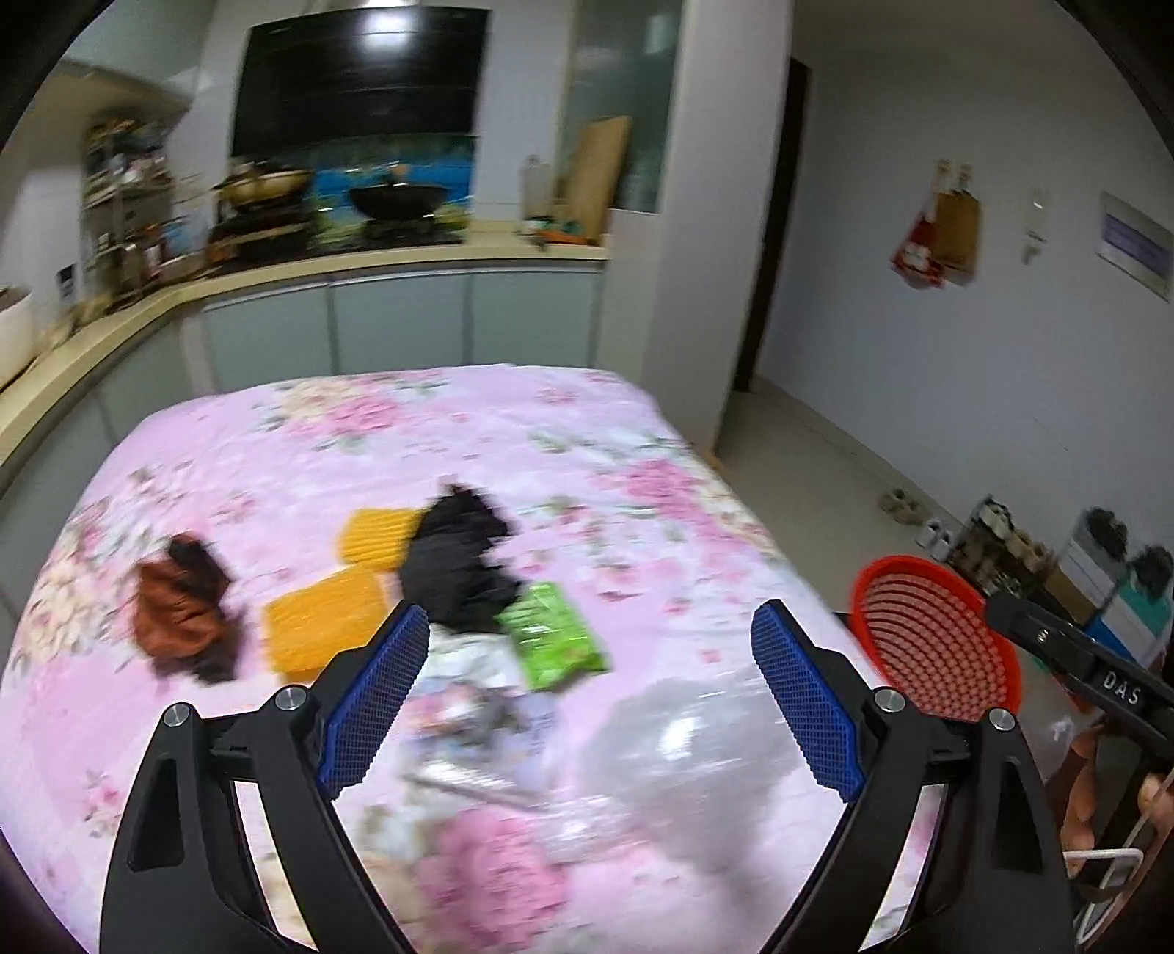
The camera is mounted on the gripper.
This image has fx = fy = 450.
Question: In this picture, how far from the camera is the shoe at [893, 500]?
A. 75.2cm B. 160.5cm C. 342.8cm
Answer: B

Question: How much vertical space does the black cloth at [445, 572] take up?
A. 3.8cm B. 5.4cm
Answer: B

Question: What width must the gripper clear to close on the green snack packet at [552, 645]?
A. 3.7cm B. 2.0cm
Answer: A

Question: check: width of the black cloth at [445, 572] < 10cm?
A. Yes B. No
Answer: A

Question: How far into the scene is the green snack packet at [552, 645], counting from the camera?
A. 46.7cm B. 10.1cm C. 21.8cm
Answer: C

